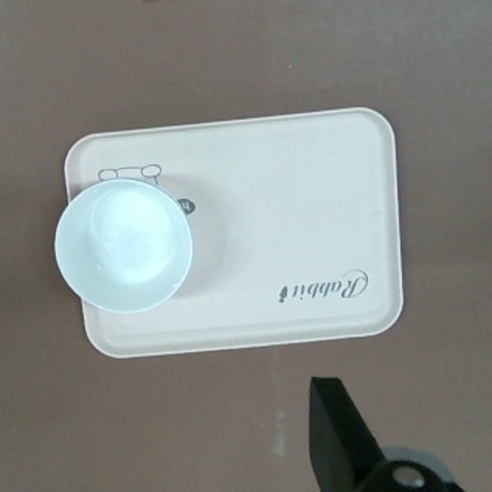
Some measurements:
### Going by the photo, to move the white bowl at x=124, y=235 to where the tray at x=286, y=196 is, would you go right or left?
right

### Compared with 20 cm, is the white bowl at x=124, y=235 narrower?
yes

